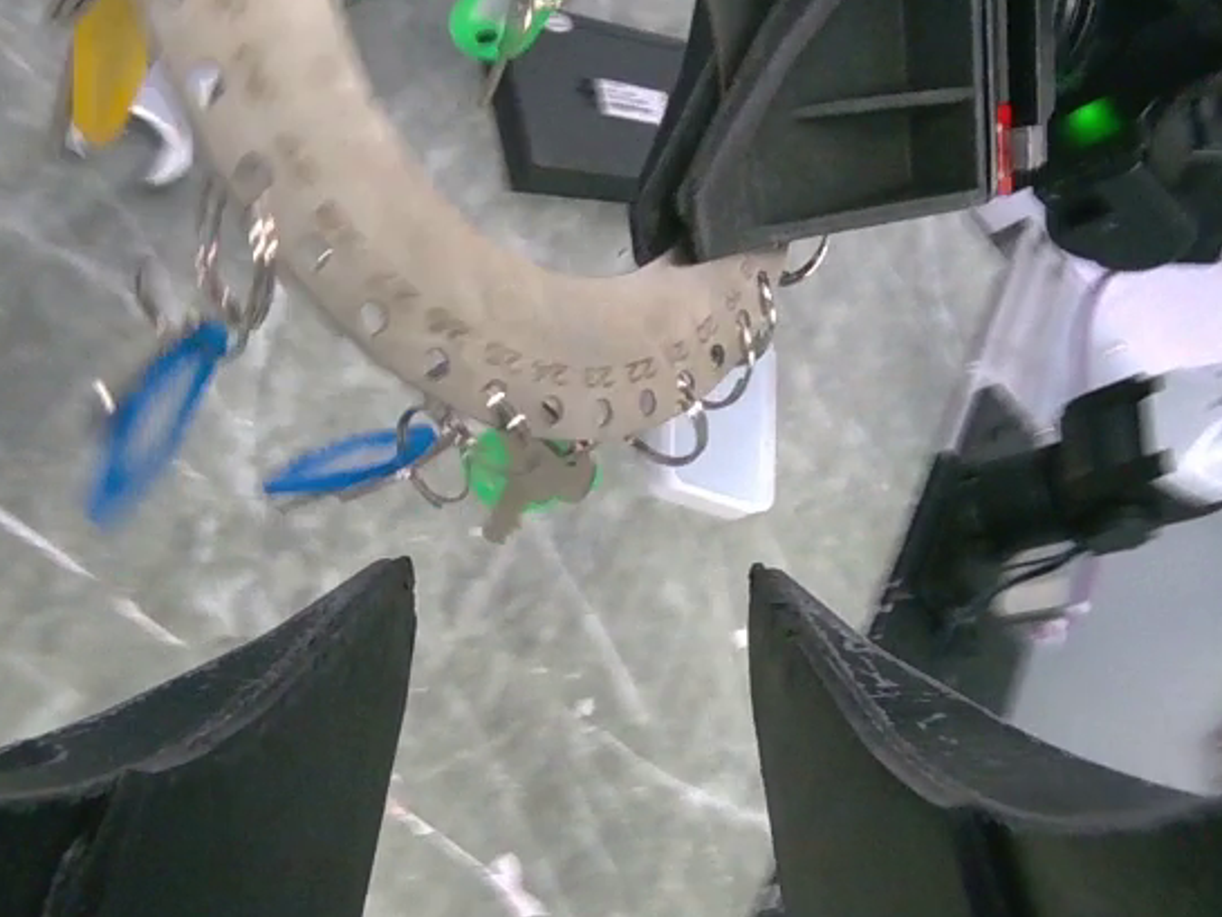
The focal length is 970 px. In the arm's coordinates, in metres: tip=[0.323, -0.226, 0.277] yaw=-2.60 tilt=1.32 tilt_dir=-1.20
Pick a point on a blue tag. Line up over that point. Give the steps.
Blue tag: pixel (149, 429)
Where the gripper would land: (206, 735)
Gap right in the picture ≈ -0.038 m
Gap up in the picture ≈ 0.111 m
Picture right, in the arm's axes = (cos(yaw), sin(yaw)) = (cos(-2.60), sin(-2.60)) = (-0.857, -0.516)
Picture up, in the arm's axes = (-sin(yaw), cos(yaw)) = (0.516, -0.857)
Move = gap right × picture right + gap up × picture up = -0.038 × (-0.857, -0.516) + 0.111 × (0.516, -0.857) = (0.090, -0.076) m
Goal = tip + move = (0.323, -0.226) + (0.090, -0.076) = (0.413, -0.302) m
Distance to move = √(0.090² + (-0.076)²) = 0.118 m
Already lined up (within 0.02 m)? 0.118 ≥ 0.02, so no
